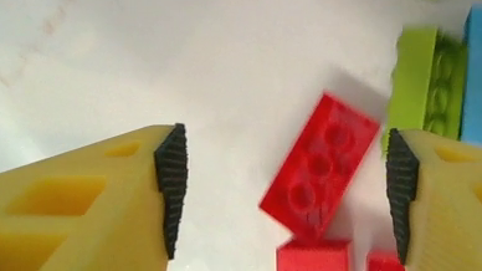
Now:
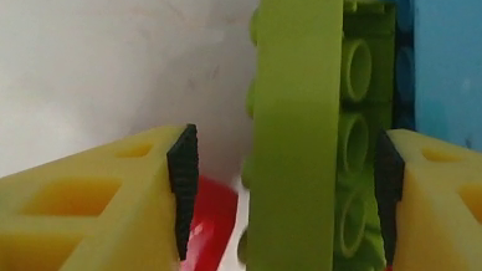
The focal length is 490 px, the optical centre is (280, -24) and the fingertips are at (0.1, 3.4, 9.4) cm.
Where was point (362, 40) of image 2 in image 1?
[444, 53]
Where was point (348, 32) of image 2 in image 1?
[437, 49]
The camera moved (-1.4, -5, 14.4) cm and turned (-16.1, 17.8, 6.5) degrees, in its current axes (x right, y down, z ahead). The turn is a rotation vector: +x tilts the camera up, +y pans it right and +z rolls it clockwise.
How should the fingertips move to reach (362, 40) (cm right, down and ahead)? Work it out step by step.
Same point in image 1: (444, 53)
Lens distortion: small
Corrected for the turn = (444, 53) rotated by (16.1, -17.8, -6.5) degrees = (285, -96)
Disparity in y = -96 - 40 = -136 px
Pixels from centre = -96 - (-24) = -72 px
Depth = (focal length * move down - pixels from centre * move ahead) / disparity = (490 * (-5) - (-72) * 14.4) / (-136) = (-2450 - (-1036.8)) / (-136) = -1413.2 / (-136) = 10.4 cm
Right of the camera = (x - centre x) * depth / focal length = (362 - 280) * 10.4 / 490 = 1.7 cm
Down from the camera = (y - centre y) * depth / focal length = (40 - (-24)) * 10.4 / 490 = 1.4 cm
From the fingertips = (right, down, depth) - fingertips = (1.7, 1.4, 10.4) - (0.1, 3.4, 9.4) = (1.6, -2.0, 1.0) cm
Between the fingers? no
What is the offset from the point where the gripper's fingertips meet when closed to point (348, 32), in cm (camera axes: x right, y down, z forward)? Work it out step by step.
Same point in image 1: (437, 49)
Lens distortion: small
Corrected for the turn = (437, 49) rotated by (16.1, -17.8, -6.5) degrees = (278, -100)
Disparity in y = -100 - 32 = -132 px
Pixels from centre = -100 - (-24) = -76 px
Depth = (focal length * move down - pixels from centre * move ahead) / disparity = (490 * (-5) - (-76) * 14.4) / (-132) = (-2450 - (-1094.4)) / (-132) = -1355.6 / (-132) = 10.3 cm
Right of the camera = (x - centre x) * depth / focal length = (348 - 280) * 10.3 / 490 = 1.4 cm
Down from the camera = (y - centre y) * depth / focal length = (32 - (-24)) * 10.3 / 490 = 1.2 cm
From the fingertips = (right, down, depth) - fingertips = (1.4, 1.2, 10.3) - (0.1, 3.4, 9.4) = (1.3, -2.2, 0.9) cm
Between the fingers? no
